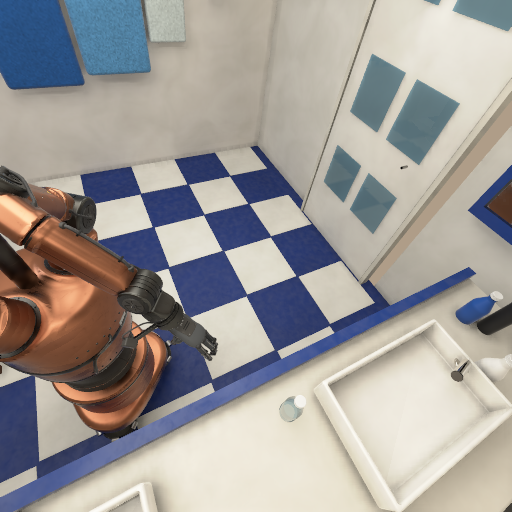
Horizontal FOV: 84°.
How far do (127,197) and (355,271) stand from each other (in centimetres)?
210.9

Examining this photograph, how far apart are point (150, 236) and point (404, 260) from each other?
6.390 feet

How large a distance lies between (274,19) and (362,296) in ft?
8.098

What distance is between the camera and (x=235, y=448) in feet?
2.560

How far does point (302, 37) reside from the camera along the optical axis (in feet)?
7.209

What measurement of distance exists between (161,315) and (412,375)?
0.857 meters

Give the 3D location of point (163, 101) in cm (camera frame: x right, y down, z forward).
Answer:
(-83.0, -138.6, 251.9)

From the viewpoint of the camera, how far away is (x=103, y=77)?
2192mm

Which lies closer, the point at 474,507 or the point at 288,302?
the point at 474,507

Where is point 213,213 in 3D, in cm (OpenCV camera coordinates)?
(-38.9, -38.9, 257.2)

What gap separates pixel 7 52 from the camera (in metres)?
1.782

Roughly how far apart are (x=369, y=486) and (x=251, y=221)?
81.73 inches

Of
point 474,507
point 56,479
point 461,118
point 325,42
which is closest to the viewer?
point 56,479

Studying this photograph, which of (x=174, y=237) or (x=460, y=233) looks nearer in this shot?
(x=460, y=233)

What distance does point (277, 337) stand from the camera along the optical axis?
6.292 feet

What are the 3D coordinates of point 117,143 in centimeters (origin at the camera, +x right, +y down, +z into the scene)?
(-128.8, -104.7, 261.2)

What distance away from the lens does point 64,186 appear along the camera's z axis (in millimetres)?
2546

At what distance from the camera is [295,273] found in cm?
226.8

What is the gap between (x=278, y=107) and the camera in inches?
108.39

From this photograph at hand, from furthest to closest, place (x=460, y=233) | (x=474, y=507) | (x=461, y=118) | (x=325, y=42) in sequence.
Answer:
(x=325, y=42)
(x=460, y=233)
(x=461, y=118)
(x=474, y=507)

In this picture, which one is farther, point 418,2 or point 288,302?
point 288,302

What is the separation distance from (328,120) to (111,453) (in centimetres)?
235.8

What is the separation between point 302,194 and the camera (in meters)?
2.818
